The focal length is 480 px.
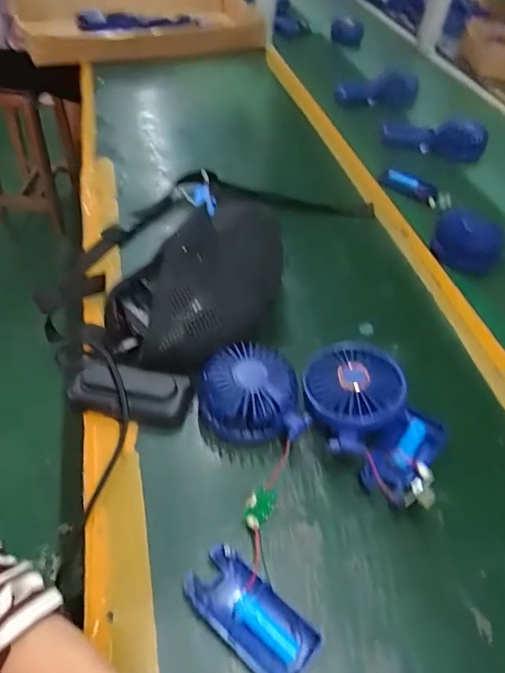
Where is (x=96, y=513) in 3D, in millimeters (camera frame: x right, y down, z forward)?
(-119, 135, 366)

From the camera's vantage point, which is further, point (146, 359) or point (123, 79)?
point (123, 79)

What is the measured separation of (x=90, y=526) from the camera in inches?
14.17

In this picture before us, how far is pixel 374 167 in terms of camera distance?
3.009 feet

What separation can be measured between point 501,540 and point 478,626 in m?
0.066

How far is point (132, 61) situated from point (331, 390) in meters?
0.991

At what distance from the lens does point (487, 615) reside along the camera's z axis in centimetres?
35.0

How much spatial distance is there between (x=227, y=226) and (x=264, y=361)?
191 millimetres

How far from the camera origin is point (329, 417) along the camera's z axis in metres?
0.393

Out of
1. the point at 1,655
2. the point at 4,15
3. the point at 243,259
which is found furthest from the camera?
the point at 4,15

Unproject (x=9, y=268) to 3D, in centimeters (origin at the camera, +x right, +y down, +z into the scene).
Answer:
(-106.2, -29.7, 209.4)

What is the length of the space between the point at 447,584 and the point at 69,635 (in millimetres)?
271

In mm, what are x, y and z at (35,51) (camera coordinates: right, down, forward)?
(-450, -591, 994)

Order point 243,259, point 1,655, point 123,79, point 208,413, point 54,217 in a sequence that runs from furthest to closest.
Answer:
point 54,217 > point 123,79 > point 243,259 > point 208,413 > point 1,655

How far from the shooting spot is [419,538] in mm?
385

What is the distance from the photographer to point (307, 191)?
29.80 inches

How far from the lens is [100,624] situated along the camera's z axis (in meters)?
0.312

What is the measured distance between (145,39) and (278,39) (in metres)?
0.436

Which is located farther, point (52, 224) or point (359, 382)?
point (52, 224)

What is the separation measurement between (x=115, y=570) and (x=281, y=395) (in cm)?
18.4

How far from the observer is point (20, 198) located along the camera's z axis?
1.806m

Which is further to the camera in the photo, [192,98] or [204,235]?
[192,98]

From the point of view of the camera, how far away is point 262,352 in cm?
43.2
